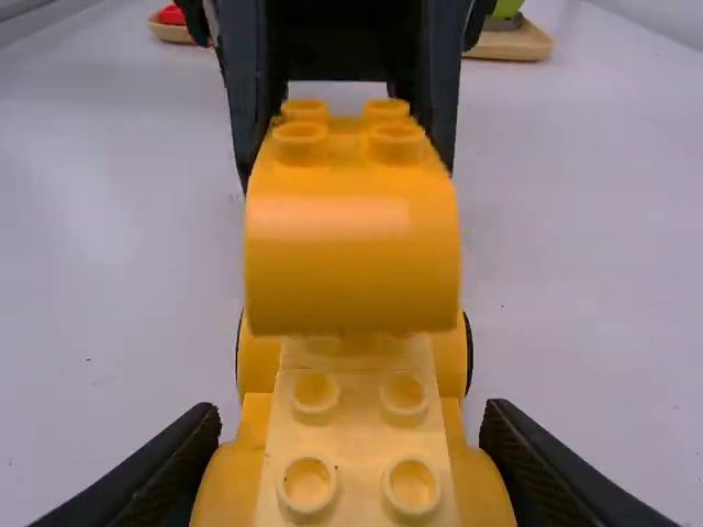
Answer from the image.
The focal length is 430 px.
[request] How far away does the curved yellow block at [352, 254] sit from the point where this was shot? (in mm) Answer in a sentence.
[reply] It's roughly 60 millimetres from the lens.
[request] How far away does the spot at [270, 163] sit from the point where this was shot? (in mm) Answer in a sentence.
[reply] It's roughly 69 millimetres from the lens.
[request] How far away does the spot at [194, 320] sit from the point where this was shot? (in mm) Answer in a sentence.
[reply] It's roughly 142 millimetres from the lens.
